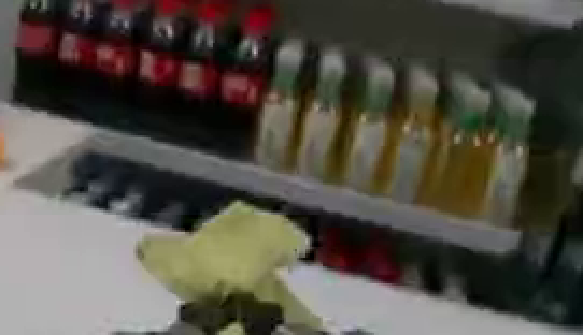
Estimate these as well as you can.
Give the depth of the spot at pixel 50,33 relative to the camera. Measure in millimeters. Use a full sentence.
From where the picture was taken, the spot at pixel 50,33 is about 1129 mm away.
The spot at pixel 140,104: how much farther than the spot at pixel 325,290? Measure in millimeters. Use a full sentence.
From the camera, the spot at pixel 140,104 is more distant than the spot at pixel 325,290 by 551 mm.
dist the spot at pixel 474,84 to the spot at pixel 510,295? Measure in millimeters. Reply in plain English.
Straight-line distance, the spot at pixel 474,84 to the spot at pixel 510,295: 340 mm.
Give the depth of the spot at pixel 566,235 relative to the camera. Measure in millimeters. Use a full sentence.
The distance from the camera to the spot at pixel 566,235 comes out to 1079 mm.
So how far away from us is the spot at pixel 364,230 in this picture? Measure in millimeters. Use a full sentence.
The distance from the camera to the spot at pixel 364,230 is 1326 mm.
